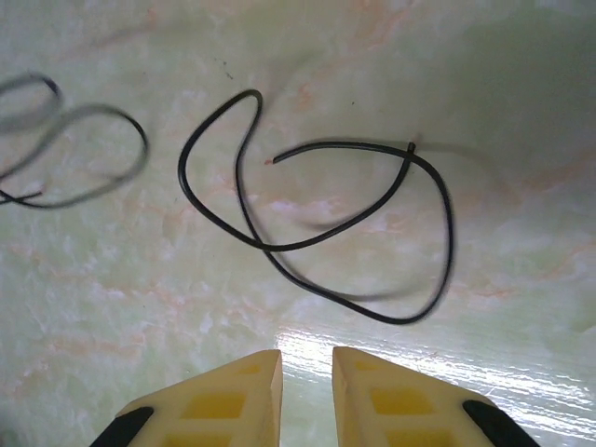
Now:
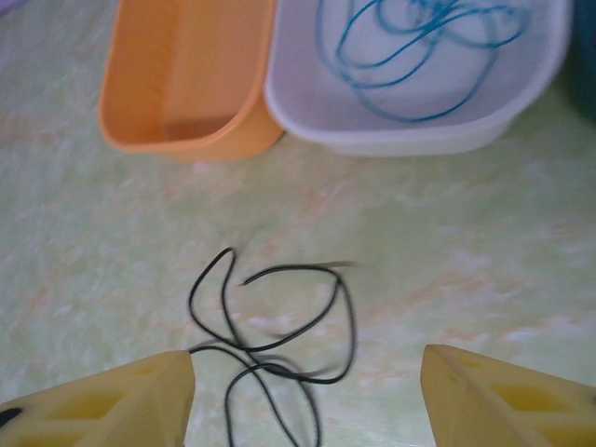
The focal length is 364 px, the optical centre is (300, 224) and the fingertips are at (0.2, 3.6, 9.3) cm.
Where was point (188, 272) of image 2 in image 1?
[184, 135]
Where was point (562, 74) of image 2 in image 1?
out of view
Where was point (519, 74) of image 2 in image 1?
out of view
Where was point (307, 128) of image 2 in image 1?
out of view
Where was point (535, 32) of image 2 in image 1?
out of view
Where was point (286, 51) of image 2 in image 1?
out of view
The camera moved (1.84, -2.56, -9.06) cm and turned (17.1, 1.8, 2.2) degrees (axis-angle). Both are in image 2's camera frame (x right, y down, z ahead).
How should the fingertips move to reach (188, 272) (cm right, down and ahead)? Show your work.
Match in image 1: (184, 135)
Lens distortion: small
Without the rotation = (184, 135) rotated by (-17.1, -1.8, -2.2) degrees = (173, 250)
Parallax in y = 250 − 272 = -22 px
Pixels from centre = 250 − 224 = 26 px
Depth = (focal length × move down − pixels from centre × move ahead) / parallax = (364 × (-2.56) − 26 × (-9.06)) / (-22) = (-931.84 − (-235.56)) / (-22) = -696.28 / (-22) = 31.6 cm
Right of the camera = (x − centre x) × depth / focal length = (188 − 300) × 31.6 / 364 = -9.7 cm
Down from the camera = (y − centre y) × depth / focal length = (272 − 224) × 31.6 / 364 = 4.2 cm
Offset = (right, down, depth) − fingertips = (-9.7, 4.2, 31.6) − (0.2, 3.6, 9.3) = (-9.9, 0.6, 22.3) cm
Between the fingers? no
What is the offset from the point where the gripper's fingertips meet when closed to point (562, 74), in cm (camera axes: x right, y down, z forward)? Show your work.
Match in image 1: out of view, so can't triangulate
Depth ≈ 22.4 cm
Right of the camera ≈ 16.4 cm
Down from the camera ≈ -9.3 cm
Offset = (right, down, depth) − fingertips = (16.4, -9.3, 22.4) − (0.2, 3.6, 9.3) = (16.2, -12.9, 13.1) cm
Between the fingers? no
